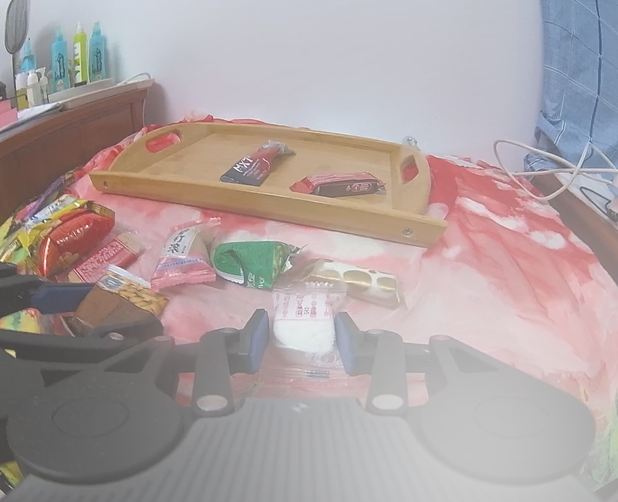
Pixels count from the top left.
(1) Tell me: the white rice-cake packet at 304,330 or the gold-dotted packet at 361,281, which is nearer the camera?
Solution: white rice-cake packet
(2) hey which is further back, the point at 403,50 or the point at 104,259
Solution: point at 403,50
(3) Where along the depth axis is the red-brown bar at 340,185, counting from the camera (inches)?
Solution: 10.6
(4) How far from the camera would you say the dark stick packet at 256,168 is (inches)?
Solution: 11.8
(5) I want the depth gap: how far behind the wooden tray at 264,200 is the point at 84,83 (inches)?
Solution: 7.6
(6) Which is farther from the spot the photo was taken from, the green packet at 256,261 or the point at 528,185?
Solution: point at 528,185
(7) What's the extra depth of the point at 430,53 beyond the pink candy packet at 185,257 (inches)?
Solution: 12.3
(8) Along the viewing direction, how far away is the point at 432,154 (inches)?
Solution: 24.3
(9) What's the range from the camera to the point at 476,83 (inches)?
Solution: 19.8
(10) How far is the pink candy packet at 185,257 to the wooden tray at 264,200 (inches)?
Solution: 3.4
